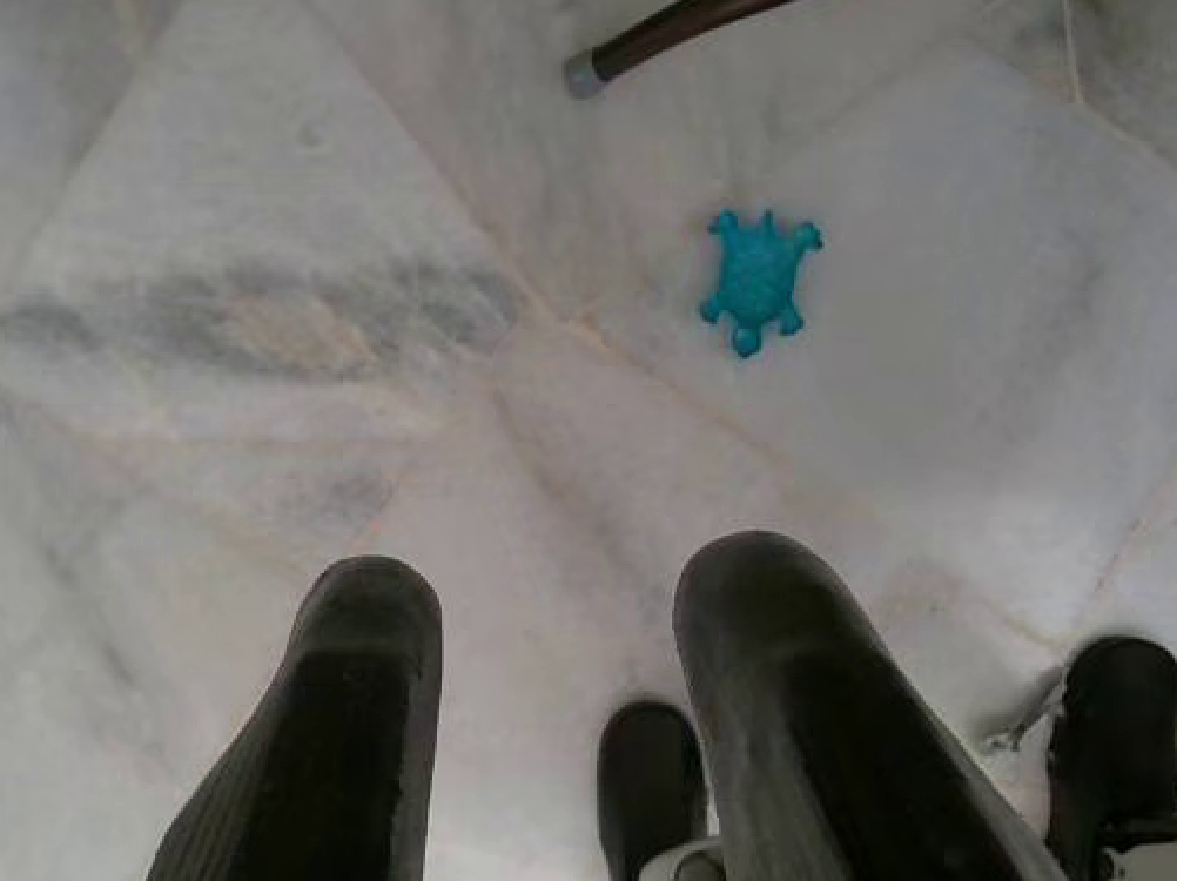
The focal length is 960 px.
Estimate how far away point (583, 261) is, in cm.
62.6
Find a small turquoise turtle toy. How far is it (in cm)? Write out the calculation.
Position in the image: (757, 278)
Edge pixels: (752, 352), (768, 212)
Size in the image = sqrt((768 - 752)**2 + (352 - 212)**2) = 141 px
Real size ~ 8.9 cm
Depth = focal length * real size / size in the image = 960 * 8.9 / 141 = 60.6 cm
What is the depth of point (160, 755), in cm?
66.1
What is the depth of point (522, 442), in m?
0.63
